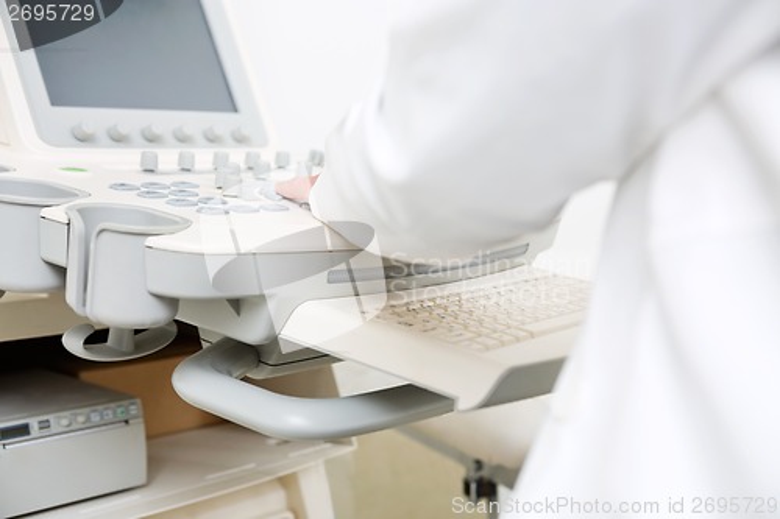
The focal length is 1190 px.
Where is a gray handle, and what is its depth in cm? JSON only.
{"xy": [292, 410], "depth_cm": 105.5}
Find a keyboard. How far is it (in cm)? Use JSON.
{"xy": [495, 310], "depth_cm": 113.8}
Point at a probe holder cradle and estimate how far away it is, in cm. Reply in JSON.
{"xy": [116, 281], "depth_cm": 110.7}
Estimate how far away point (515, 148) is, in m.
0.84
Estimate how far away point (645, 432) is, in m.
0.85
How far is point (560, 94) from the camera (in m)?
0.82
